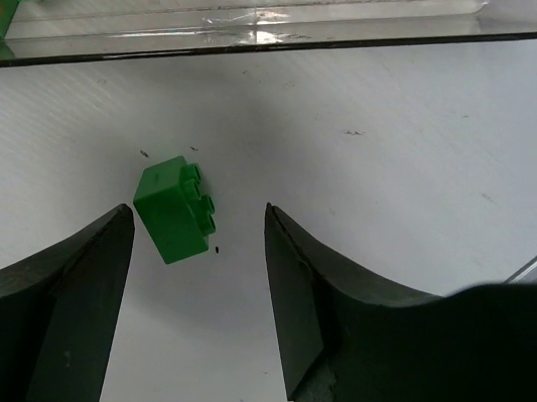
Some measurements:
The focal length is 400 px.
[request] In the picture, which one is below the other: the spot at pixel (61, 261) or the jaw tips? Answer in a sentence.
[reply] In the picture, the spot at pixel (61, 261) is below the jaw tips.
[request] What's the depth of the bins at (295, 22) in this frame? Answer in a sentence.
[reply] The estimated depth of the bins at (295, 22) from the camera is 15.5 centimeters.
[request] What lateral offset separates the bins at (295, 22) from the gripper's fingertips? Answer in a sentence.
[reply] Laterally, the bins at (295, 22) lies away from the gripper tips by 3.8 centimeters right.
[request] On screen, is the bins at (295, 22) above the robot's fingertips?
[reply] Yes.
